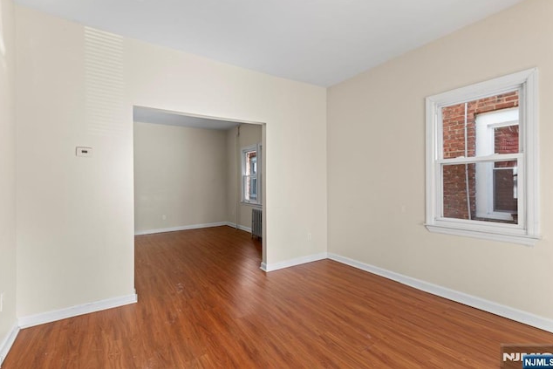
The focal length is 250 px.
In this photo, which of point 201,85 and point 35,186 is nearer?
point 35,186

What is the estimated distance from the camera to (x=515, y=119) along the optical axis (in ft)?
8.18

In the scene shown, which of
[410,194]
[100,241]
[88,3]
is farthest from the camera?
[410,194]

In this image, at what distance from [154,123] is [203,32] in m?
4.53

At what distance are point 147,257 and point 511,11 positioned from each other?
5.78 meters

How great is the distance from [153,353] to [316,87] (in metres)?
4.20

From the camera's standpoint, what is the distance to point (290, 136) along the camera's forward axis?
4.12 metres

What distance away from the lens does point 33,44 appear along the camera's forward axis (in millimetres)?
2417

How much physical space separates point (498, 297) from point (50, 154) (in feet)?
15.3

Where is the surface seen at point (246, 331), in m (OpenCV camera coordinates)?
(-0.27, 1.33, 2.30)

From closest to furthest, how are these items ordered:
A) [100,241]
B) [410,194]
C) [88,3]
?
[88,3] → [100,241] → [410,194]

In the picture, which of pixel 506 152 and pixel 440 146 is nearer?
pixel 506 152

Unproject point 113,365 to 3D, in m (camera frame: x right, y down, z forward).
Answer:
(-1.21, 1.34, 1.89)

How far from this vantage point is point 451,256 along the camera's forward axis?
114 inches

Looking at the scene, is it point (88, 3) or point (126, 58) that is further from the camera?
point (126, 58)

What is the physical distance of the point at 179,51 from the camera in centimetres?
314

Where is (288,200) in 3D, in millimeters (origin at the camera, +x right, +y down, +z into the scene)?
(190, 254, 4114)

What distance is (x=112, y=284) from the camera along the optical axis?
2.78m

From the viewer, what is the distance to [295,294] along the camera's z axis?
307 centimetres

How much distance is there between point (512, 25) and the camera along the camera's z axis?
7.94 ft

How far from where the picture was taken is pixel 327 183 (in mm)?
4535

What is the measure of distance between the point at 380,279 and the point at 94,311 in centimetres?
345

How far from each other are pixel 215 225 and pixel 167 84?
5.17 metres
